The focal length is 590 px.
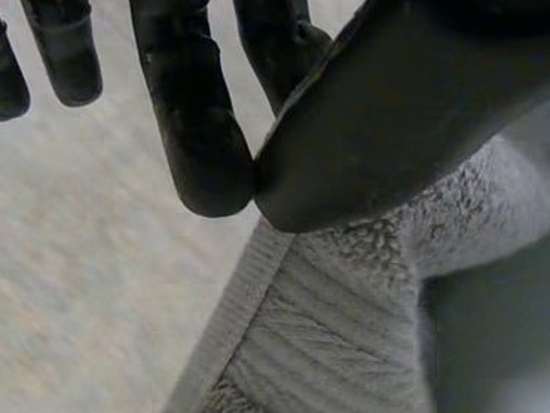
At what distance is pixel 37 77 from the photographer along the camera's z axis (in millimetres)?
569

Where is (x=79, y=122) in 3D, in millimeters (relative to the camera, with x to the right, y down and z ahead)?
(-194, -83, 581)

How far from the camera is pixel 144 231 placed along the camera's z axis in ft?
1.95

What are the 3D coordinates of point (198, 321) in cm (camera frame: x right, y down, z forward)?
(-8.1, 12.2, 60.4)

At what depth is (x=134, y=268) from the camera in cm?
58.3

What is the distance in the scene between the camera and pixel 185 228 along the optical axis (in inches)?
24.12

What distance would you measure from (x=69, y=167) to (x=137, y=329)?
6.86 inches

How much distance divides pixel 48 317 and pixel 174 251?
141mm

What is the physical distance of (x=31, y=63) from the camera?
56.9cm

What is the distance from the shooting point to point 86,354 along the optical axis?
0.55m

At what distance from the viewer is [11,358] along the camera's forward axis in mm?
521

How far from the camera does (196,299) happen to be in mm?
607

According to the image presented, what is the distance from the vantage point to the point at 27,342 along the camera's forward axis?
529 millimetres

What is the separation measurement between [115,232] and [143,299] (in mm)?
73

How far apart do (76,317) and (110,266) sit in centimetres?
6.0

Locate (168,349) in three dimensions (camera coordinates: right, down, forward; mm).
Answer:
(-109, 148, 586)
